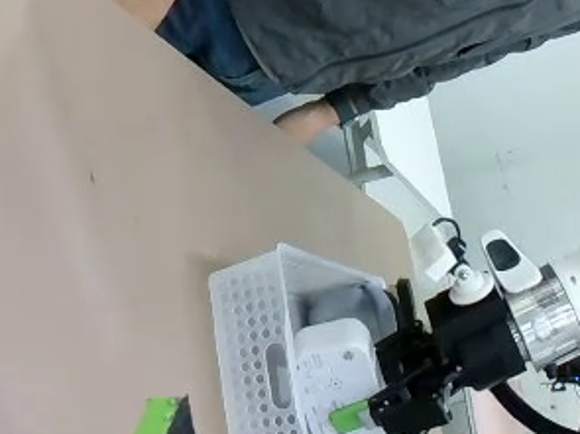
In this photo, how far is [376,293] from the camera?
2.460 feet

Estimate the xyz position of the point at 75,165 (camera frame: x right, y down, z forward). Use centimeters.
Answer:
(-15.0, -3.5, 48.0)

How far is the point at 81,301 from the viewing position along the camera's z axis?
45.2 centimetres

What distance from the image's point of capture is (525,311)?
0.541 meters

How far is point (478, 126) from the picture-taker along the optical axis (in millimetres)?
3703

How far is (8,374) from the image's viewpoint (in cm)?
37.7

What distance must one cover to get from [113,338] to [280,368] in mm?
148

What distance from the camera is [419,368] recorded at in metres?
0.553

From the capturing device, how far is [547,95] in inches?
135.52

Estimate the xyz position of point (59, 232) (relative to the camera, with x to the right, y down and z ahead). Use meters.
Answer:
(-0.151, 0.010, 0.449)

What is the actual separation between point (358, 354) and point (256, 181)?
0.807ft

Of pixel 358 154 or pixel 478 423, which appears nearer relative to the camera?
pixel 358 154

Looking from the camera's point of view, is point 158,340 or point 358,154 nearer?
point 158,340

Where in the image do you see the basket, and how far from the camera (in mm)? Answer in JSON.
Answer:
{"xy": [264, 383], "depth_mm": 564}

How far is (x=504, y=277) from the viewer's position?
0.557 m

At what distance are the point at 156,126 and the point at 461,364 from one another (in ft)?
1.046

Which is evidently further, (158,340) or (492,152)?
(492,152)

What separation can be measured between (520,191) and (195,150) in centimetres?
343.6
